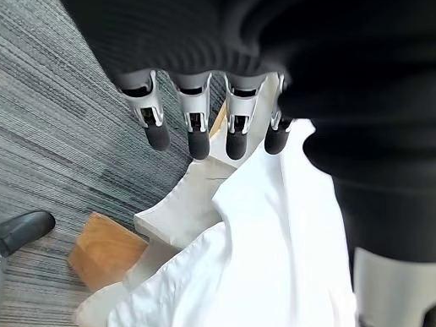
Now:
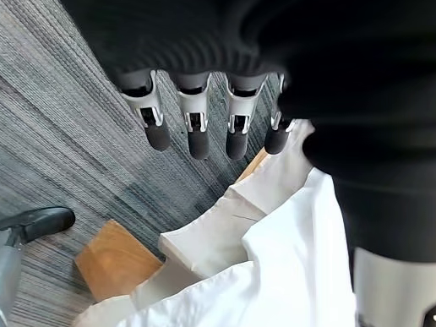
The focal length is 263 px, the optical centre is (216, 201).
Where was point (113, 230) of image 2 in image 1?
[97, 222]
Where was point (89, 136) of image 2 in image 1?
[43, 131]
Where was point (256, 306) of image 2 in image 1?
[233, 268]
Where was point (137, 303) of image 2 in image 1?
[129, 288]
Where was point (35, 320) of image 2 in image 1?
[48, 324]
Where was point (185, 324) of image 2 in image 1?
[168, 303]
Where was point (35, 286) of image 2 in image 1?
[37, 293]
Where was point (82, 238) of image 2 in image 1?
[69, 237]
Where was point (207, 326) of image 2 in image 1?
[188, 299]
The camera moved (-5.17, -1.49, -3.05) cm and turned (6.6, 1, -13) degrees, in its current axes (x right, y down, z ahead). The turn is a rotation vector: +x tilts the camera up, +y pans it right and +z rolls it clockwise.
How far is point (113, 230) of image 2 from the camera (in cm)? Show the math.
Match in image 1: (97, 222)
Lens distortion: small
Without the rotation = (97, 222) rotated by (-6.6, -1, 13) degrees = (85, 224)
Parallax in x = 85 − 113 = -28 px
Pixels from centre = 85 − 216 = -131 px
Depth = (focal length × move right − pixels from centre × move ahead) / parallax = (263 × (-5.17) − (-131) × (-3.05)) / (-28) = (-1359.71 − 399.55) / (-28) = -1759.26 / (-28) = 62.8 cm
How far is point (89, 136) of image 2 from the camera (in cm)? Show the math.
Match in image 1: (43, 131)
Lens distortion: small
Without the rotation = (43, 131) rotated by (-6.6, -1, 13) degrees = (58, 125)
Parallax in x = 58 − 89 = -31 px
Pixels from centre = 58 − 216 = -158 px
Depth = (focal length × move right − pixels from centre × move ahead) / parallax = (263 × (-5.17) − (-158) × (-3.05)) / (-31) = (-1359.71 − 481.9) / (-31) = -1841.61 / (-31) = 59.4 cm
